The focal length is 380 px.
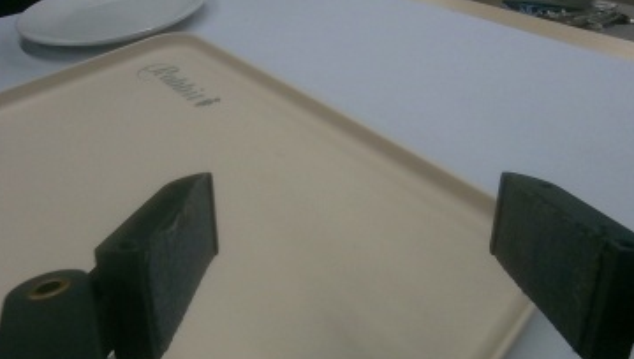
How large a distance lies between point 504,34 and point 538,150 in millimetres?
171

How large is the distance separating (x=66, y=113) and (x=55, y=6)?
0.788 feet

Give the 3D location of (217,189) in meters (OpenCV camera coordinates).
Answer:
(-0.061, 0.006, 0.238)

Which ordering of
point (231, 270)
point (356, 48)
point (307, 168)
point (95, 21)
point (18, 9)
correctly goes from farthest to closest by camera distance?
point (18, 9), point (95, 21), point (356, 48), point (307, 168), point (231, 270)

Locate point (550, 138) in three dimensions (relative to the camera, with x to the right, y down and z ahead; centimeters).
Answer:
(16.1, -2.9, 26.1)

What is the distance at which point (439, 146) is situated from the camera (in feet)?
0.850

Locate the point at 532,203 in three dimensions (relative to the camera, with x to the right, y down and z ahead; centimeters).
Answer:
(4.7, 0.5, 8.2)

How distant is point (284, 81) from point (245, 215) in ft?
0.415

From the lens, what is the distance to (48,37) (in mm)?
390

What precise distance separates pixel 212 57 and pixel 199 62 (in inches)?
0.48

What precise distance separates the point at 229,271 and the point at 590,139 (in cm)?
25.1

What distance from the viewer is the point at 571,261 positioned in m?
0.072

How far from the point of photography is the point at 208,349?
0.173 m

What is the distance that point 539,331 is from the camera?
0.173 metres

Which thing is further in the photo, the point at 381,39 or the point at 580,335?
the point at 381,39

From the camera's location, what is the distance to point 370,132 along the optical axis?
0.849 ft

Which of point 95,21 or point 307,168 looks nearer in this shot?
point 307,168

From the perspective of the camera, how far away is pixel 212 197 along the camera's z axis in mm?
100

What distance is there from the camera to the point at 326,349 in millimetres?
170

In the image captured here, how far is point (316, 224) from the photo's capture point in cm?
21.7

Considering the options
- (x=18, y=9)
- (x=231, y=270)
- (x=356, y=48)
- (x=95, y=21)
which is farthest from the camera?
(x=18, y=9)

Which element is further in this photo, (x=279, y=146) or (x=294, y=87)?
(x=294, y=87)

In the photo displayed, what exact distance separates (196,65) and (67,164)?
13.8 cm
